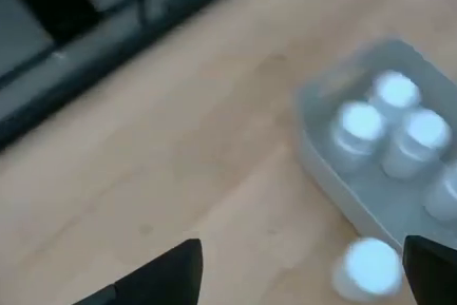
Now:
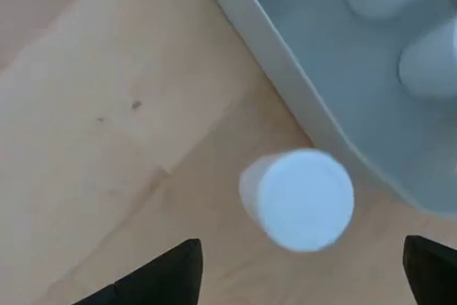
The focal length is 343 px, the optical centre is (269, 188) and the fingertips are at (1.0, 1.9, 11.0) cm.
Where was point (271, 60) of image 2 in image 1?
[346, 205]
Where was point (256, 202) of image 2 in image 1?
[347, 263]
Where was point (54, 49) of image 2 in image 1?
[233, 205]
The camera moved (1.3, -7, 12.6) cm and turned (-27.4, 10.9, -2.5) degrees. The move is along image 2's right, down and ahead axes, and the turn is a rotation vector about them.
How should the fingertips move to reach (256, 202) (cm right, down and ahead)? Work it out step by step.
Match in image 1: (347, 263)
Lens distortion: small
Without the rotation = (347, 263) rotated by (27.4, -10.9, 2.5) degrees = (280, 97)
Parallax in y = 97 - 202 = -105 px
Pixels from centre = 97 - 188 = -91 px
Depth = (focal length · move down - pixels from centre · move ahead) / parallax = (343 · (-7) - (-91) · 12.6) / (-105) = (-2401 - (-1146.6)) / (-105) = -1254.4 / (-105) = 11.9 cm
Right of the camera = (x - centre x) · depth / focal length = (256 - 269) · 11.9 / 343 = -0.5 cm
Down from the camera = (y - centre y) · depth / focal length = (202 - 188) · 11.9 / 343 = 0.5 cm
From the fingertips = (right, down, depth) - fingertips = (-0.5, 0.5, 11.9) - (1.0, 1.9, 11.0) = (-1.5, -1.4, 0.9) cm
Would the fingertips close on that exact spot? maybe
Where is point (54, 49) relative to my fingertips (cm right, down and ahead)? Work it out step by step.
Match in image 1: (233, 205)
Lens distortion: small
Without the rotation = (233, 205) rotated by (27.4, -10.9, 2.5) degrees = (159, 24)
Parallax in x = 159 - 54 = 105 px
Pixels from centre = 159 - 269 = -110 px
Depth = (focal length · move right - pixels from centre · move ahead) / parallax = (343 · 1.3 - (-110) · 12.6) / 105 = (445.9 - (-1386)) / 105 = 1831.9 / 105 = 17.4 cm
Right of the camera ≈ -11.0 cm
Down from the camera ≈ -7.2 cm
From the fingertips = (right, down, depth) - fingertips = (-11.0, -7.2, 17.4) - (1.0, 1.9, 11.0) = (-12.0, -9.1, 6.4) cm
Would the fingertips close on that exact spot? no
